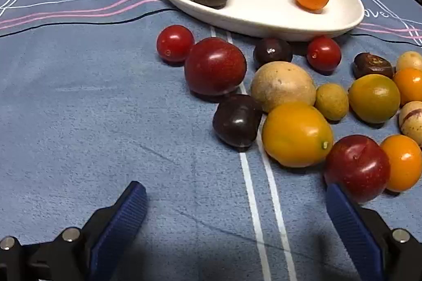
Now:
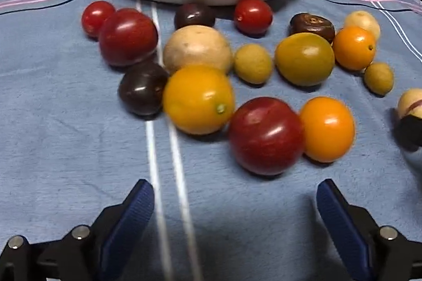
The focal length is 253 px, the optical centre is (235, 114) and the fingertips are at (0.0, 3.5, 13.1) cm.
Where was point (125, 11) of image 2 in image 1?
[214, 40]
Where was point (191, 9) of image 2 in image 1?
[272, 44]
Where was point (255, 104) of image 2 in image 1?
[350, 141]
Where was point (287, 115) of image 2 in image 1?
[379, 152]
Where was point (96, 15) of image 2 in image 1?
[174, 39]
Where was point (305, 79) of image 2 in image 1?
[376, 117]
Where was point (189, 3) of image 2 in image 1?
[268, 37]
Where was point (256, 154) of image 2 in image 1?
[355, 186]
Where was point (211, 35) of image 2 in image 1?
[300, 73]
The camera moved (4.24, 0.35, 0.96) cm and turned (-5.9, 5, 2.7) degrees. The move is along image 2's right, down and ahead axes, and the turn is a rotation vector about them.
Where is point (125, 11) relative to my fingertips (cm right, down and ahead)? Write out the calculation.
Match in image 1: (214, 40)
Lens distortion: too large to triangulate
Depth ≈ 14.5 cm
Right of the camera ≈ -7.2 cm
Down from the camera ≈ -6.8 cm
From the fingertips = (right, down, depth) − fingertips = (-7.2, -6.8, 14.5) − (0.0, 3.5, 13.1) = (-7.2, -10.3, 1.4) cm
Between the fingers? no
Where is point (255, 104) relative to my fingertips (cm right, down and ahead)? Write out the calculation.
Match in image 1: (350, 141)
Lens distortion: too large to triangulate
Depth ≈ 12.2 cm
Right of the camera = (x − centre x) × depth ÷ focal length = (255 − 235) × 12.2 ÷ 253 = 1.0 cm
Down from the camera = (y − centre y) × depth ÷ focal length = (104 − 114) × 12.2 ÷ 253 = -0.5 cm
From the fingertips = (right, down, depth) − fingertips = (1.0, -0.5, 12.2) − (0.0, 3.5, 13.1) = (1.0, -4.0, -0.9) cm
Between the fingers? no
